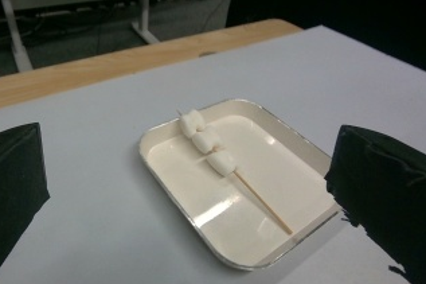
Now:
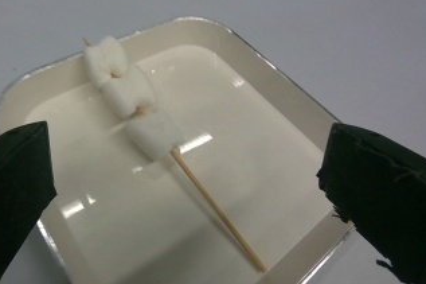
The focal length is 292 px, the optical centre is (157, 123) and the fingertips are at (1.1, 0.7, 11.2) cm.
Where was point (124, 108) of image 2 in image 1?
[206, 147]
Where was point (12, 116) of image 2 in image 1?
[144, 151]
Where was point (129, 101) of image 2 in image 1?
[209, 143]
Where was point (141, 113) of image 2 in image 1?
[215, 151]
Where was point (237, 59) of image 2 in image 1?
[266, 124]
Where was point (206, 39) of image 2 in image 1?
[246, 112]
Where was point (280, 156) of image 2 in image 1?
[298, 178]
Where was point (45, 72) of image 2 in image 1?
[160, 127]
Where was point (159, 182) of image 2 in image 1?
[227, 188]
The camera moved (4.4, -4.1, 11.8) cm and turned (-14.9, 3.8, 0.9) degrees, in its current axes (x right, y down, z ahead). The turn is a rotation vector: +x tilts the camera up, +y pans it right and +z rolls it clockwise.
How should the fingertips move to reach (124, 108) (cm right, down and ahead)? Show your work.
Same point in image 1: (206, 147)
Lens distortion: small
Without the rotation = (206, 147) rotated by (14.9, -3.8, -0.9) degrees = (186, 70)
Parallax in x = 186 − 124 = 62 px
Pixels from centre = 186 − 157 = 29 px
Depth = (focal length × move right − pixels from centre × move ahead) / parallax = (292 × 4.4 − 29 × 11.8) / 62 = (1284.8 − 342.2) / 62 = 942.6 / 62 = 15.2 cm
Right of the camera = (x − centre x) × depth / focal length = (124 − 157) × 15.2 / 292 = -1.7 cm
Down from the camera = (y − centre y) × depth / focal length = (108 − 123) × 15.2 / 292 = -0.8 cm
From the fingertips = (right, down, depth) − fingertips = (-1.7, -0.8, 15.2) − (1.1, 0.7, 11.2) = (-2.8, -1.5, 4.0) cm
Is that point where the fingertips would close? no
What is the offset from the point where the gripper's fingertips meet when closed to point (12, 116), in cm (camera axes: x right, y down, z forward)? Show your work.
Same point in image 1: (144, 151)
Lens distortion: small
Without the rotation = (144, 151) rotated by (14.9, -3.8, -0.9) degrees = (124, 75)
Parallax in x = 124 − 12 = 112 px
Pixels from centre = 124 − 157 = -33 px
Depth = (focal length × move right − pixels from centre × move ahead) / parallax = (292 × 4.4 − (-33) × 11.8) / 112 = (1284.8 − (-389.4)) / 112 = 1674.2 / 112 = 14.9 cm
Right of the camera = (x − centre x) × depth / focal length = (12 − 157) × 14.9 / 292 = -7.4 cm
Down from the camera = (y − centre y) × depth / focal length = (116 − 123) × 14.9 / 292 = -0.4 cm
From the fingertips = (right, down, depth) − fingertips = (-7.4, -0.4, 14.9) − (1.1, 0.7, 11.2) = (-8.5, -1.1, 3.7) cm
Is that point where the fingertips would close? no
